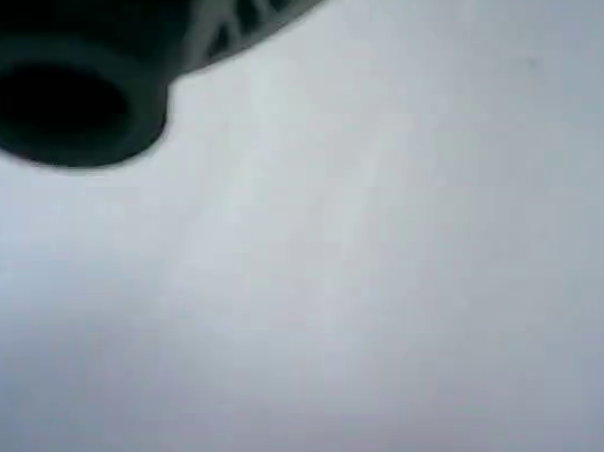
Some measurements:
From this vantage point, how far off is the surface at (55, 331)? No need to be exact.
=> roughly 21 centimetres
Tell me how far into the scene the surface at (94, 182) sits, measured from the camera. No need to be exact.
=> roughly 18 centimetres
Where along the depth axis is the surface at (0, 278), counting from the camera? No need to be exact.
=> roughly 20 centimetres
